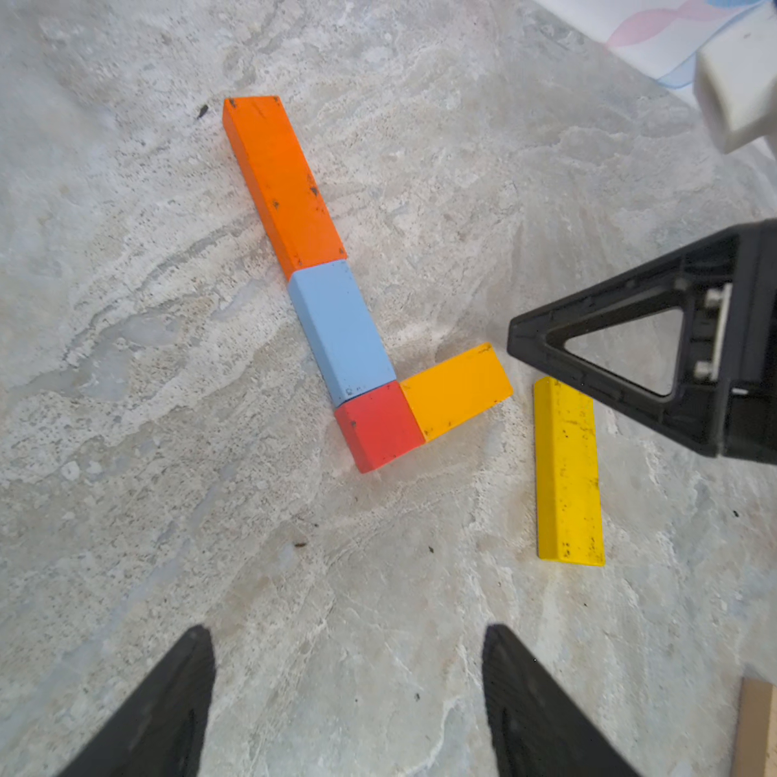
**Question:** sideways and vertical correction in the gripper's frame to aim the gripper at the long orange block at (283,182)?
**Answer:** Left 1.3 inches / up 3.1 inches.

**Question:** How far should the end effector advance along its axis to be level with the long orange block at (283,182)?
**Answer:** 6.5 inches.

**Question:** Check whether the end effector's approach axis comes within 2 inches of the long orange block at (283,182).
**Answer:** No.

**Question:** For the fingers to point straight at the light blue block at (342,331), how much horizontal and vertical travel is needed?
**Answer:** Left 0.2 inches / up 0.9 inches.

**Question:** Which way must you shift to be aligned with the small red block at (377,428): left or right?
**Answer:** Right.

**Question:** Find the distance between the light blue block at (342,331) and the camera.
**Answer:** 7.8 inches.

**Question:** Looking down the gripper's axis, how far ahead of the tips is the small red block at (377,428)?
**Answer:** 4.0 inches.

